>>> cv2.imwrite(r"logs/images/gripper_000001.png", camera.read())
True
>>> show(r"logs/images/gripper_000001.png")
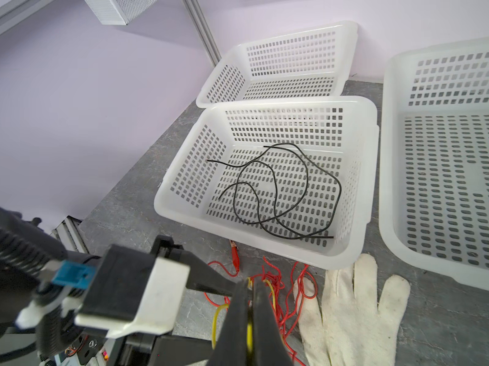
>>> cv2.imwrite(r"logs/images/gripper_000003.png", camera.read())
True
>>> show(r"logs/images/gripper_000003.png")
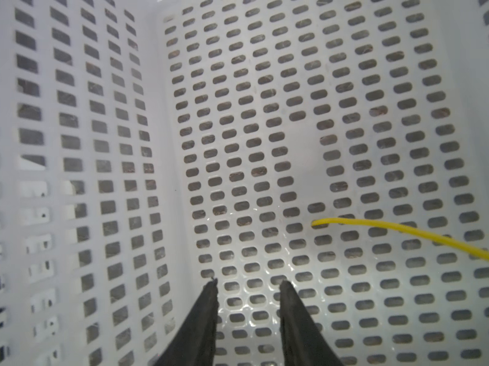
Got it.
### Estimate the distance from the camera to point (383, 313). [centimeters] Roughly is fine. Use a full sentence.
Looking through the camera, point (383, 313) is about 12 centimeters away.

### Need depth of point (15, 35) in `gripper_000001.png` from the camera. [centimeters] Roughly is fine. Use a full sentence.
The camera depth at point (15, 35) in `gripper_000001.png` is 44 centimeters.

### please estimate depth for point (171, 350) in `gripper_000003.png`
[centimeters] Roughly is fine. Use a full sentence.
The distance from the camera to point (171, 350) in `gripper_000003.png` is 6 centimeters.

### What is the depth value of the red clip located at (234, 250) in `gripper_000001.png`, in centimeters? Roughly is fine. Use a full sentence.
The estimated depth of the red clip located at (234, 250) in `gripper_000001.png` from the camera is 39 centimeters.

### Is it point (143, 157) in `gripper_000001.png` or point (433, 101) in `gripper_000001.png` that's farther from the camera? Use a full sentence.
For point (143, 157) in `gripper_000001.png` versus point (433, 101) in `gripper_000001.png`, the deeper object is point (143, 157) in `gripper_000001.png`.

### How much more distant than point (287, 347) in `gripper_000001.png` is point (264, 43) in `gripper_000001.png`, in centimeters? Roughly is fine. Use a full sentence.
Relative to point (287, 347) in `gripper_000001.png`, point (264, 43) in `gripper_000001.png` is further back by 50 centimeters.

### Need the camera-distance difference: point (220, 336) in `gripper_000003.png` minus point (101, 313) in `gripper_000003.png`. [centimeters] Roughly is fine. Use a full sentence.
Behind point (101, 313) in `gripper_000003.png`, at a greater camera distance, sits point (220, 336) in `gripper_000003.png`, by 4 centimeters.

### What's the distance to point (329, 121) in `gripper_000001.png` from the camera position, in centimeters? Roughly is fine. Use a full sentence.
The image puts point (329, 121) in `gripper_000001.png` at a depth of 37 centimeters.

